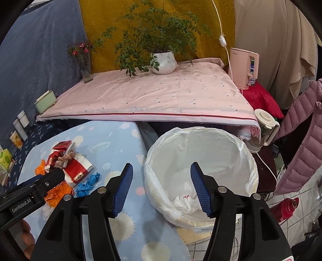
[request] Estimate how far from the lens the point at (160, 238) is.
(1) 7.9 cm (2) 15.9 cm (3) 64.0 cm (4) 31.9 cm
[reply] 2
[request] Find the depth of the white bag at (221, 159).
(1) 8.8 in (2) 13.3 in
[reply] 2
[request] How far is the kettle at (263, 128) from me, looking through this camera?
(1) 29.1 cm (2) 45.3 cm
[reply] 2
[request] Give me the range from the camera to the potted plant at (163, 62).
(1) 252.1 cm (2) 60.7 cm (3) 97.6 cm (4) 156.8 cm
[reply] 2
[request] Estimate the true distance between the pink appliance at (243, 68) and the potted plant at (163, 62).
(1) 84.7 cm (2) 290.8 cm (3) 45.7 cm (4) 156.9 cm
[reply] 3
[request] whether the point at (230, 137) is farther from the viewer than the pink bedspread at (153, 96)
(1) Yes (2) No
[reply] 2
